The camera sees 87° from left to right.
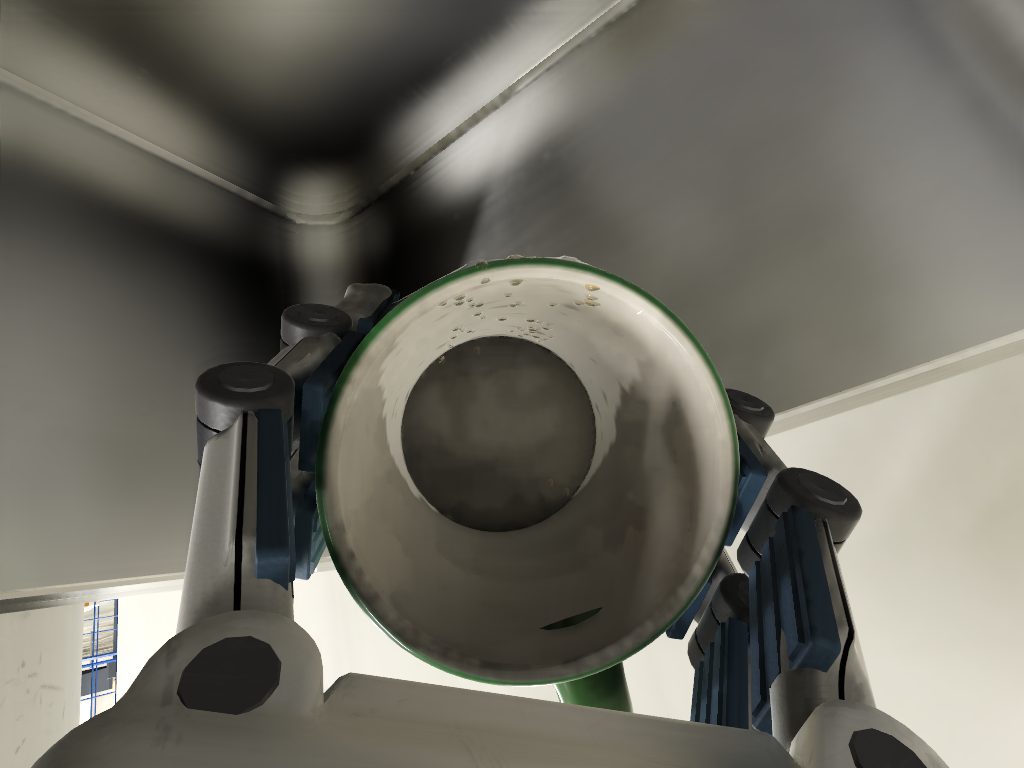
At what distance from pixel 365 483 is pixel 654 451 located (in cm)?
7.1

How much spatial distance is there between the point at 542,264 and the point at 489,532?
0.113 metres

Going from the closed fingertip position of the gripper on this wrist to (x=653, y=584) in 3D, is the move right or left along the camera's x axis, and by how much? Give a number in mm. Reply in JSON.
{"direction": "right", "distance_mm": 28}

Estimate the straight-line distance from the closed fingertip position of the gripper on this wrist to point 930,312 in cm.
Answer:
21.6

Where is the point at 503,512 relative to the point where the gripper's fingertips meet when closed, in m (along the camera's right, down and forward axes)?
(-0.004, 0.035, 0.039)

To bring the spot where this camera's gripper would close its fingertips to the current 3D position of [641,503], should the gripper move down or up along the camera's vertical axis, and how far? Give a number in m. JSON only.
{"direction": "down", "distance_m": 0.021}

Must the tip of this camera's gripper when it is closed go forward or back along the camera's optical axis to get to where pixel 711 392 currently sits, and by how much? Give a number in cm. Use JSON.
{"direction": "back", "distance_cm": 4.5}

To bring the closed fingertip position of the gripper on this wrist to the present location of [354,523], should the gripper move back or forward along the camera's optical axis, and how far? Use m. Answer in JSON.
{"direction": "back", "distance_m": 0.044}

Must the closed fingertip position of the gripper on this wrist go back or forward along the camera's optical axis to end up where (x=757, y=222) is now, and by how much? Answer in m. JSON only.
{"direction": "forward", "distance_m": 0.142}

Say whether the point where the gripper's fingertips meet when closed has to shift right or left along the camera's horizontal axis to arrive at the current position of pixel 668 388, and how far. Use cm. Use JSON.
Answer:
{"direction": "right", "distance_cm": 3.4}

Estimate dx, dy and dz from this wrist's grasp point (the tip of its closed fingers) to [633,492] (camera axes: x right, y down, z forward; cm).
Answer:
(3.2, 2.0, -0.3)

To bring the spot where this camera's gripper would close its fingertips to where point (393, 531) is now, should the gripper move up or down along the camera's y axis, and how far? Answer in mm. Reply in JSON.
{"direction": "down", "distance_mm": 26}

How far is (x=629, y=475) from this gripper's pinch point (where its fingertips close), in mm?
36

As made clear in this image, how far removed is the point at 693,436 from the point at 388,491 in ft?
0.259

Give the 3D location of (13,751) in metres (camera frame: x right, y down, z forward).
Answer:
(-0.284, 0.209, 0.308)

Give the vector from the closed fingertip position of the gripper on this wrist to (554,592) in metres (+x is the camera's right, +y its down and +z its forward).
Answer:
(0.009, 0.041, -0.017)

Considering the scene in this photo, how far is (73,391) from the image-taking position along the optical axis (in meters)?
0.283

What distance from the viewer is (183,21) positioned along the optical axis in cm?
30.1

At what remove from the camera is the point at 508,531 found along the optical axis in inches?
7.36

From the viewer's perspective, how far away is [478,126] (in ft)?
1.338
